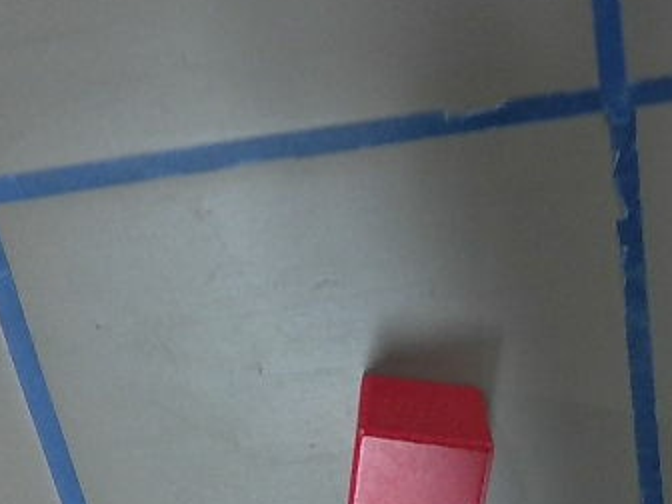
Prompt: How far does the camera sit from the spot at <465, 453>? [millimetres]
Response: 318 millimeters

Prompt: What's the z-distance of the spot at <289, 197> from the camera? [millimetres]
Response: 351 millimeters

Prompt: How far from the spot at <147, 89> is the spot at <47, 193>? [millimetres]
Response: 54 millimeters

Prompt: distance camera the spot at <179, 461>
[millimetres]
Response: 384 millimeters

